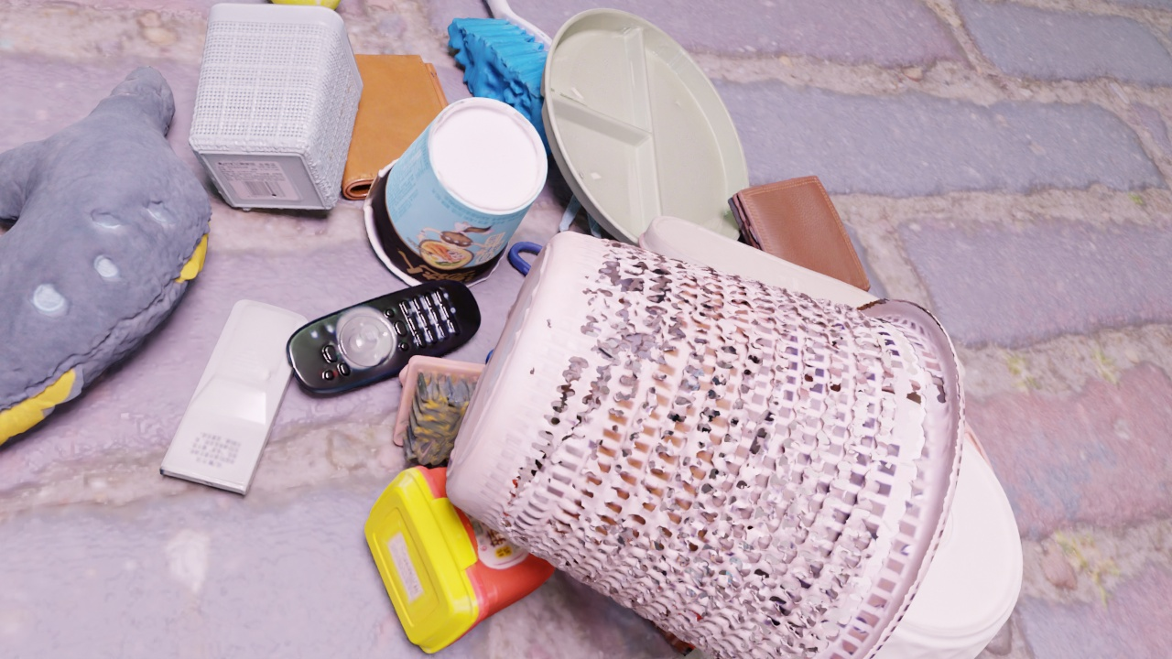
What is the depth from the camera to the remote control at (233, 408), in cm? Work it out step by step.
Edge pixels: (271, 305), (202, 483)
True size parallel to the image plane ~ 11.6 cm
Size in pixels = sqrt((271 - 202)**2 + (483 - 305)**2) = 191 px
Focal length ~ 840 px
Distance = focal length * true size / size in pixels = 840 * 11.6 / 191 = 51.0 cm
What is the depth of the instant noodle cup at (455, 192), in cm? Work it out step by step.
Edge pixels: (506, 103), (401, 280)
True size parallel to the image plane ~ 13.9 cm
Size in pixels = sqrt((506 - 401)**2 + (280 - 103)**2) = 206 px
Distance = focal length * true size / size in pixels = 840 * 13.9 / 206 = 56.7 cm
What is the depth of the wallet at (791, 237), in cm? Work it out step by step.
Edge pixels: (811, 175), (866, 291)
True size parallel to the image plane ~ 11.2 cm
Size in pixels = sqrt((866 - 811)**2 + (291 - 175)**2) = 128 px
Distance = focal length * true size / size in pixels = 840 * 11.2 / 128 = 73.5 cm
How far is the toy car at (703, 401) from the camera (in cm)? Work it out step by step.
Edge pixels: (700, 365), (700, 448)
True size parallel to the image plane ~ 6.1 cm
Size in pixels = 448 - 365 = 83 px
Distance = focal length * true size / size in pixels = 840 * 6.1 / 83 = 61.7 cm
